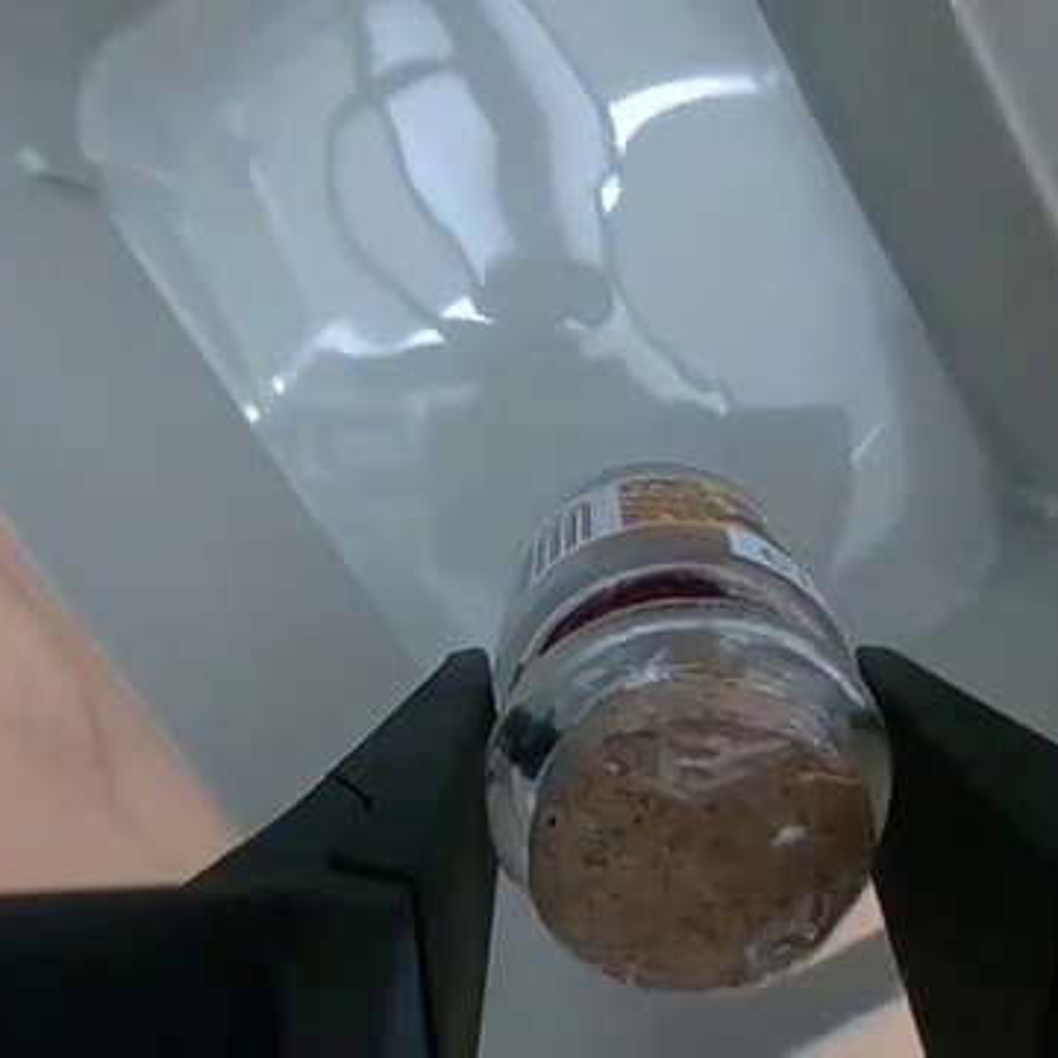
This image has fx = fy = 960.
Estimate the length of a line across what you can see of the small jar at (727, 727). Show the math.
Real size ≈ 3.4 cm
Edge pixels: (498, 727), (880, 727)
Size in the image = 880 - 498 = 382 px
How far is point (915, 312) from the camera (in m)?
0.18
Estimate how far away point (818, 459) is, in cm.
18.7
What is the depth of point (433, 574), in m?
0.19
